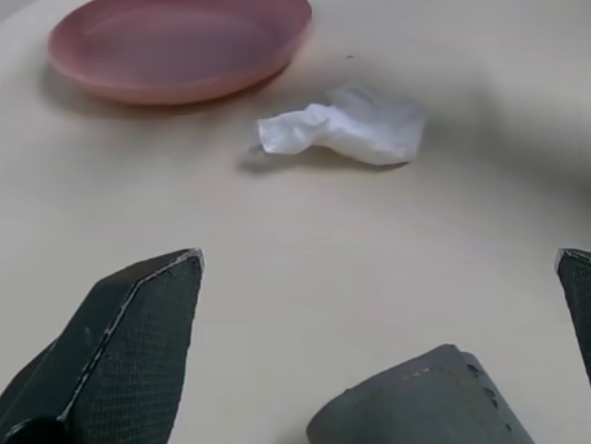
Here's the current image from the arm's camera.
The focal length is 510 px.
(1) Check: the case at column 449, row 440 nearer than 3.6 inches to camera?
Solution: Nope.
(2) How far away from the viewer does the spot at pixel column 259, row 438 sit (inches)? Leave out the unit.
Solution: 7.2
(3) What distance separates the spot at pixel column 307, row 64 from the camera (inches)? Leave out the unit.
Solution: 15.2
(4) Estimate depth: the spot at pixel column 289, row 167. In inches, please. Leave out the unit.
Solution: 11.7
